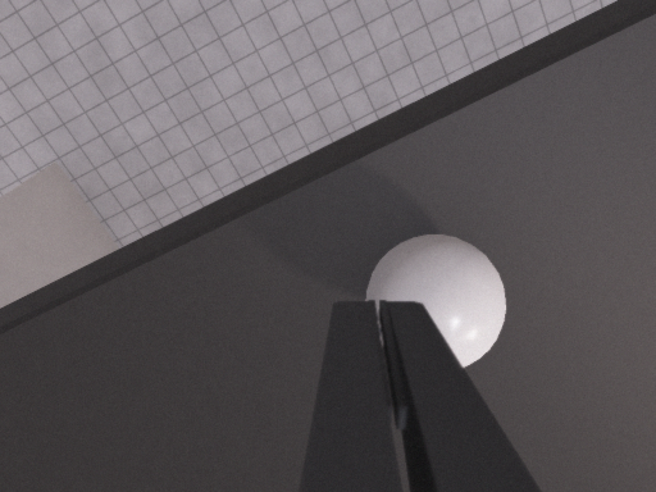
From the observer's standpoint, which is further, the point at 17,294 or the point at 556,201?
the point at 17,294

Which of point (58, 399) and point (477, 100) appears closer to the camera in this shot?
point (477, 100)

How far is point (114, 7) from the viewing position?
2.897ft

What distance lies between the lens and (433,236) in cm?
17.0

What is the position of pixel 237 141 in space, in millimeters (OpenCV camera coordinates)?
(-158, -183, 976)

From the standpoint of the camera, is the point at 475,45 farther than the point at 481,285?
Yes

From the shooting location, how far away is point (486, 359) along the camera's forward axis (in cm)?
21.0

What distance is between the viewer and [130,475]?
0.230 metres

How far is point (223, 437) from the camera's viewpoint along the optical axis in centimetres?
22.3

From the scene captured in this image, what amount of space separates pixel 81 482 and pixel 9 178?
0.920 metres

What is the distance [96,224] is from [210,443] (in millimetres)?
885

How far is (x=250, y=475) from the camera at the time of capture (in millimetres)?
232

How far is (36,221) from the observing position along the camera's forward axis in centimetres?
86.1

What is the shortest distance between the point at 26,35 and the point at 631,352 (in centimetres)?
98.8

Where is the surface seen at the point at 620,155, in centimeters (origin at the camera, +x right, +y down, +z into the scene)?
(9.4, -2.9, 17.9)

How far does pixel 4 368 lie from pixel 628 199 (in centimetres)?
22.9

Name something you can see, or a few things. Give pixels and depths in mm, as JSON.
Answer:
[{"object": "ball", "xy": [445, 290], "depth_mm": 154}]

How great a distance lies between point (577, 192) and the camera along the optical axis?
18.4 cm
